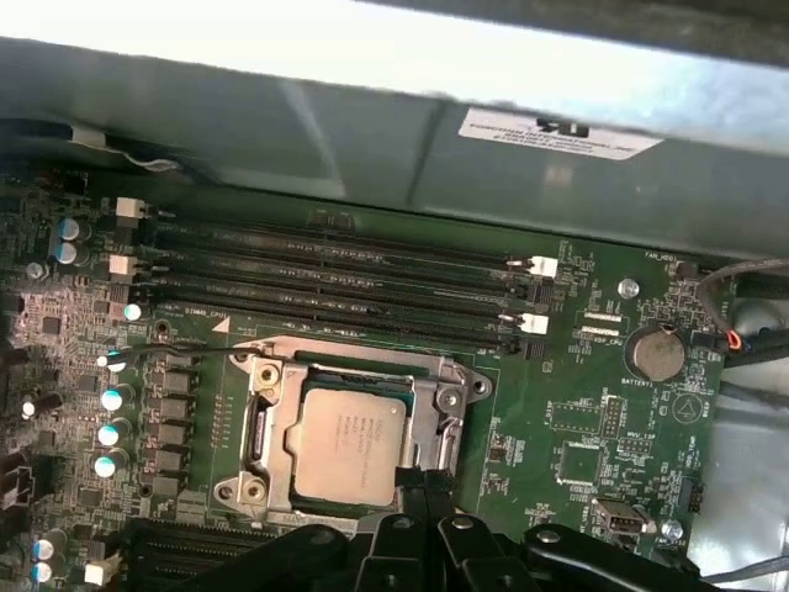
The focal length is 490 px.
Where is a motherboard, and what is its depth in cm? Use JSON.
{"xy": [580, 418], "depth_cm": 19.8}
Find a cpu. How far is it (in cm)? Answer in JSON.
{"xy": [347, 445], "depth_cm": 18.9}
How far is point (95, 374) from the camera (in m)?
0.194
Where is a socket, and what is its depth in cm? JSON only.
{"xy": [265, 426], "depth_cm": 19.0}
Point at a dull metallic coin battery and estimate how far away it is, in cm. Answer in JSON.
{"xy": [652, 355], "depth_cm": 19.1}
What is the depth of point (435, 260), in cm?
19.1
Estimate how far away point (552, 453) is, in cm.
19.9
